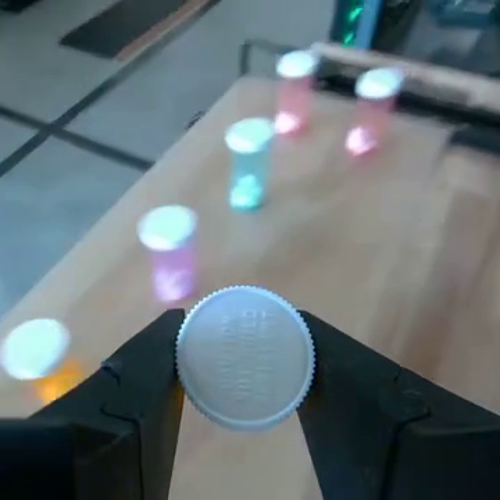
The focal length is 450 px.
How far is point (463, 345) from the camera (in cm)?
41.3
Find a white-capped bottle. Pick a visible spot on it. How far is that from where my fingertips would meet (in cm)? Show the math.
Where the fingertips would meet: at (244, 332), depth ≈ 11.0 cm
White-capped bottle: at (245, 354), depth ≈ 8.6 cm
Forward = object depth - fingertip depth = 8.6 - 11.0 = -2.4 cm
Right of the fingertips ≈ -0.2 cm
Down from the fingertips ≈ 0.0 cm
Straight-line distance = √(forward² + right² + down²) = √((-2.4)² + (-0.2)² + 0.0²) = 2.4 cm
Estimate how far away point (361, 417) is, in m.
0.07
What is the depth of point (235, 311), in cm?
8.9
